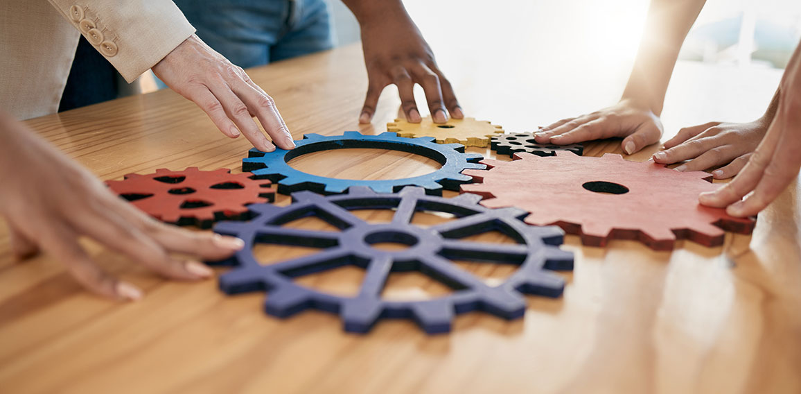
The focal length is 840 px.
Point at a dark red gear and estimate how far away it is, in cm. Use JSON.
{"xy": [608, 198], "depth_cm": 82.2}
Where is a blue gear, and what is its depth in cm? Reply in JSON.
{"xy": [385, 261], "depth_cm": 66.5}
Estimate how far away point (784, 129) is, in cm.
73.9
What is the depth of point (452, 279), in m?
0.65
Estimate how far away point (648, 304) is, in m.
0.65
